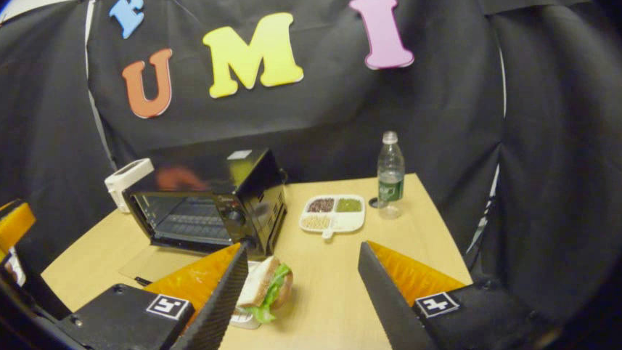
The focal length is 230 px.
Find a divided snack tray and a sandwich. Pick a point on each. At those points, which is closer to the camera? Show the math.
Divided snack tray: at (333, 213), depth: about 59.4 cm
Sandwich: at (263, 290), depth: about 25.6 cm
Depths: 25.6 < 59.4
Closer to the camera: sandwich
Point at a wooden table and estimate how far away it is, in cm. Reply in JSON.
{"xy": [334, 324], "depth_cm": 27.6}
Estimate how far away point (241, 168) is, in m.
0.488
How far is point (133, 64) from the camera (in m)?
0.820
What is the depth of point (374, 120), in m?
0.765
